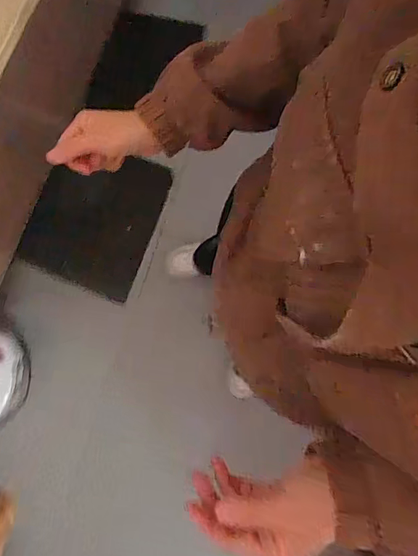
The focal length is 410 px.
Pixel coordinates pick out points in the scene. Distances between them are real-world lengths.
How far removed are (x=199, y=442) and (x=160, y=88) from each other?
1.221m

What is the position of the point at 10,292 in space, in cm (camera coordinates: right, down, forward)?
(-59.0, 4.2, 116.9)

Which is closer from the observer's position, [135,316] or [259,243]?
[259,243]

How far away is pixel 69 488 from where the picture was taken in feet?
4.134

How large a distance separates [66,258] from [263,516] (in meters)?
1.015

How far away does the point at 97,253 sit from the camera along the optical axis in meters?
1.269

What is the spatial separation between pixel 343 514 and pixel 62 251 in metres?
1.045

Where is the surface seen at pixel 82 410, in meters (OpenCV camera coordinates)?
(-0.389, 0.369, 1.290)

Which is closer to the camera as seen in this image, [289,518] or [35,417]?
[289,518]

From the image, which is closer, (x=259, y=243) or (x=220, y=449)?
(x=259, y=243)

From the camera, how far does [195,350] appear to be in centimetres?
137.6

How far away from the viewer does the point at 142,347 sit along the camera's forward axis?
134.5cm

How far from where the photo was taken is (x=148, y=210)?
1253 mm

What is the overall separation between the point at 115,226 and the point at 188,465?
72.4 centimetres

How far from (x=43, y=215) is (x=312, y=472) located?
1.026m

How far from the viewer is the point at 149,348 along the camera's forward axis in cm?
135.1

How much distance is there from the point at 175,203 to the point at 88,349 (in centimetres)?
51.4

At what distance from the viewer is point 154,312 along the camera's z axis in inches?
52.97

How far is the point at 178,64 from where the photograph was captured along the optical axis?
0.356 metres

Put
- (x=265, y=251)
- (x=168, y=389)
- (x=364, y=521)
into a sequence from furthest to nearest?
(x=168, y=389)
(x=265, y=251)
(x=364, y=521)

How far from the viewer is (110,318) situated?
4.300ft

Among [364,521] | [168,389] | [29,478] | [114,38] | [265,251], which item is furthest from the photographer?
[168,389]

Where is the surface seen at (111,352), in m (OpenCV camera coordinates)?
(-0.314, 0.211, 1.318)
